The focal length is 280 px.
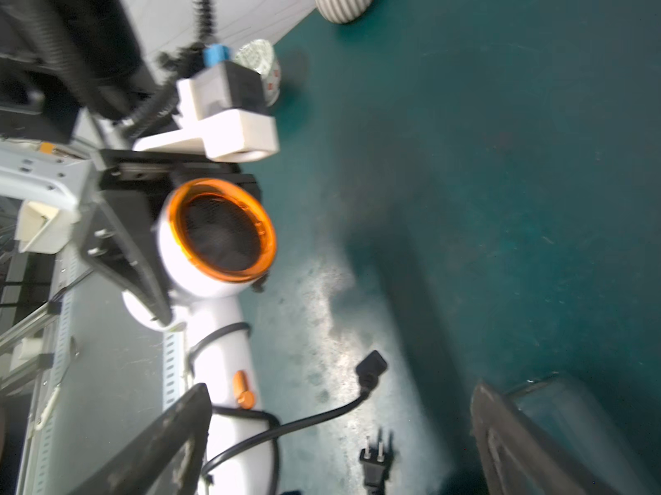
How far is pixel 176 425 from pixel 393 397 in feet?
0.834

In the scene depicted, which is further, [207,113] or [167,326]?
[167,326]

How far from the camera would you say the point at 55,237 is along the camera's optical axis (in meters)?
0.746

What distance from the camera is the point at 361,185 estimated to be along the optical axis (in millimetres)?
372

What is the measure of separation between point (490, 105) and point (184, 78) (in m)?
0.314

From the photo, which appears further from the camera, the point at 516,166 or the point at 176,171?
the point at 516,166

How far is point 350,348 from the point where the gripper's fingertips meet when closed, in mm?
234

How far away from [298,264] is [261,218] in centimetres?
18.1

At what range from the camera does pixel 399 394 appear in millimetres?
284

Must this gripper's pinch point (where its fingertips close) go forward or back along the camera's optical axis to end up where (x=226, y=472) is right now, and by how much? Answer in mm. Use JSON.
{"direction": "forward", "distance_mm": 65}

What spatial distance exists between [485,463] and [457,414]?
200 millimetres

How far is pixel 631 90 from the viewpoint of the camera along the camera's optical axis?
25.2cm

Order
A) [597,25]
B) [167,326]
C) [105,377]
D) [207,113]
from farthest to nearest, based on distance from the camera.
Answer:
[105,377], [597,25], [167,326], [207,113]

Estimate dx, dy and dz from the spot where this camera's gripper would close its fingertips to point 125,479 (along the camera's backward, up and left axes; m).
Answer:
(0.035, 0.003, 0.046)

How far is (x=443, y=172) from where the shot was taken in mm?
321

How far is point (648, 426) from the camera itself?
0.198 metres

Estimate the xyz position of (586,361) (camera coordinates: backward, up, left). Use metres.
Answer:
(-0.222, -0.087, -0.208)

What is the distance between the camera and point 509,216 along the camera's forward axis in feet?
0.906

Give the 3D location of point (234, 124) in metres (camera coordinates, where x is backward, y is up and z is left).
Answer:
(-0.152, 0.063, 0.052)

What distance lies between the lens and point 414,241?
31.7 centimetres

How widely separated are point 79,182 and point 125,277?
258mm

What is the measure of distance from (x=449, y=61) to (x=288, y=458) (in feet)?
1.628

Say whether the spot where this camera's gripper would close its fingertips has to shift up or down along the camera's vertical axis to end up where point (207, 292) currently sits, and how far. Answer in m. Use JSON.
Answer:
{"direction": "up", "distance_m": 0.022}

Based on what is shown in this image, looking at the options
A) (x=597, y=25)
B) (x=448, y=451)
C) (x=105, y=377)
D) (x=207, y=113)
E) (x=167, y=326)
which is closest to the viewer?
(x=207, y=113)

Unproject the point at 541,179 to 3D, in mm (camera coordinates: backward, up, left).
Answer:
(-270, 63, -210)

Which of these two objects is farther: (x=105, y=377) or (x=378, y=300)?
(x=105, y=377)

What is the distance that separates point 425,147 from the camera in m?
0.340
